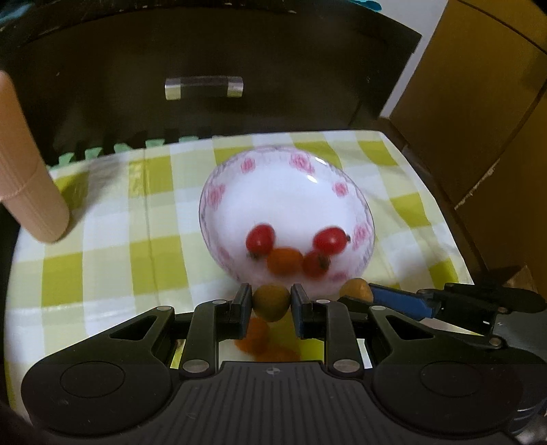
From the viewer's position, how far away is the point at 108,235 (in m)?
0.23

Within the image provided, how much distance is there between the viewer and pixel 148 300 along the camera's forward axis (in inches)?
8.28

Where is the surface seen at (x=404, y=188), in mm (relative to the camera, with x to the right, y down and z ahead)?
(198, -64, 343)

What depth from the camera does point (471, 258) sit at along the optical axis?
1.949 ft

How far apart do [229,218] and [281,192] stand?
2.76 inches

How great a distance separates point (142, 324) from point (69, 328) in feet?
0.58

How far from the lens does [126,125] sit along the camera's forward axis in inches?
10.60

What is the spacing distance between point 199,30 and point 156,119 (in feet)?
0.42

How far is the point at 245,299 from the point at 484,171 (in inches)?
30.02

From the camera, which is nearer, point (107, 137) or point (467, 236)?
point (107, 137)

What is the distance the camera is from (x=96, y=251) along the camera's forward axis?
218 mm

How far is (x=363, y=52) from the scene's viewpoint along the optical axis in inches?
10.10

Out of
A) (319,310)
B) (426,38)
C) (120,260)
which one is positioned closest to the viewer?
(319,310)

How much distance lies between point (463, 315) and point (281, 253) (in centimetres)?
15.8

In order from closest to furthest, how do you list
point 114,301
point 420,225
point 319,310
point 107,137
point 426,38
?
1. point 319,310
2. point 114,301
3. point 107,137
4. point 420,225
5. point 426,38

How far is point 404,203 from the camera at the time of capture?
1.101 feet

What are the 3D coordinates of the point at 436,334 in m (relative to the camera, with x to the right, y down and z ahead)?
(0.055, 0.034, 0.067)

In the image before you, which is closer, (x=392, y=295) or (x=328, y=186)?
(x=392, y=295)

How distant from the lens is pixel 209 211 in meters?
0.24

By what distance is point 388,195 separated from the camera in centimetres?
33.9

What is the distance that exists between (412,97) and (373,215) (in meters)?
0.73

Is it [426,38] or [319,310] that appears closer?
[319,310]

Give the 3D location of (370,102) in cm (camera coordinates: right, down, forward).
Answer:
(15.0, -19.7, 33.5)
